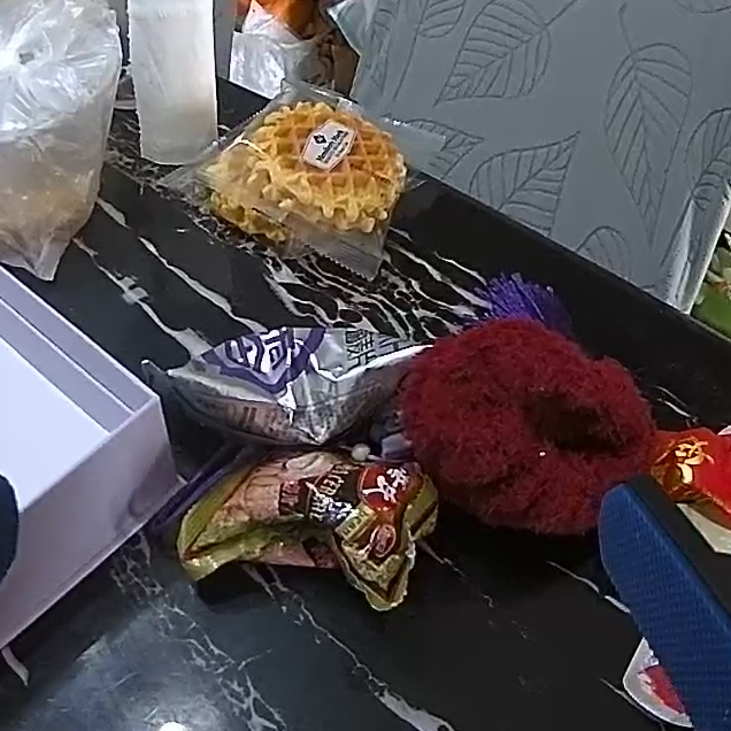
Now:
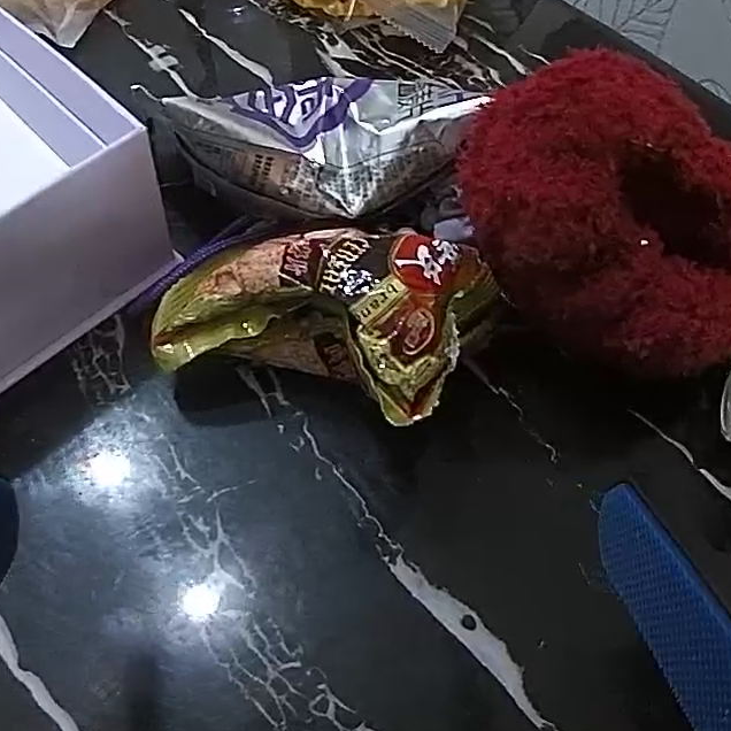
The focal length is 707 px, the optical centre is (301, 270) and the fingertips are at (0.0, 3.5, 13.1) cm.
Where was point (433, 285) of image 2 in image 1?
[391, 504]
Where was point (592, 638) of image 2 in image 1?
[539, 727]
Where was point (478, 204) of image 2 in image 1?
[418, 435]
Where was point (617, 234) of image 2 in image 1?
[522, 453]
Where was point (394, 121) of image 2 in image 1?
[346, 368]
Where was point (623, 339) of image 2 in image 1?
[533, 522]
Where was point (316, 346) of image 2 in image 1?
[304, 547]
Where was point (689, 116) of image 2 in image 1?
[572, 358]
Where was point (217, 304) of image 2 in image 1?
[231, 528]
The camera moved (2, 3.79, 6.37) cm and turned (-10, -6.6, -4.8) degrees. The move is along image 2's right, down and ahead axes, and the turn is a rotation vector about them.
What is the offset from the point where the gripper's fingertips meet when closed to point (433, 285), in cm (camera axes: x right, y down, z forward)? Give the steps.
Same point in image 1: (391, 504)
Lens distortion: too large to triangulate
Depth by eye ≈ 16.8 cm
Right of the camera = (x - centre x) * depth / focal length = (433 - 301) * 16.8 / 707 = 3.1 cm
Down from the camera = (y - centre y) * depth / focal length = (285 - 270) * 16.8 / 707 = 0.4 cm
Offset = (right, down, depth) - fingertips = (3.1, 0.4, 16.8) - (0.0, 3.5, 13.1) = (3.1, -3.1, 3.7) cm
If I closed now, would that point be between the fingertips? no
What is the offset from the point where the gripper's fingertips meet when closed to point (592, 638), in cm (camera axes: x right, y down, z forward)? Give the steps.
Same point in image 1: (539, 727)
Lens distortion: too large to triangulate
Depth by eye ≈ 15.4 cm
Right of the camera ≈ 7.5 cm
Down from the camera ≈ 9.5 cm
Offset = (right, down, depth) - fingertips = (7.5, 9.5, 15.4) - (0.0, 3.5, 13.1) = (7.5, 6.0, 2.3) cm
If I closed now, would that point be between the fingertips? no
